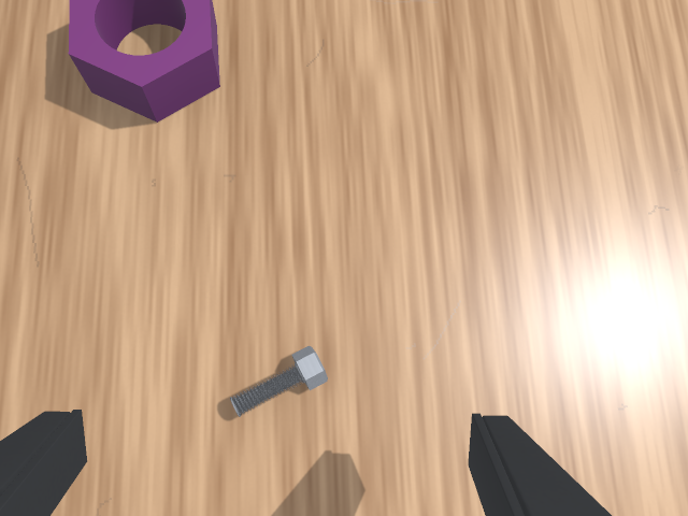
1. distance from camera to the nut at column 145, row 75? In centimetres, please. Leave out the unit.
13.9
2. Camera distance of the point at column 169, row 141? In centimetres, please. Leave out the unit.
15.3
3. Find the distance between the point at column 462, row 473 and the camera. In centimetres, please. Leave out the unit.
13.7
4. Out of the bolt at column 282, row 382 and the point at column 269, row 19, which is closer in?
bolt at column 282, row 382
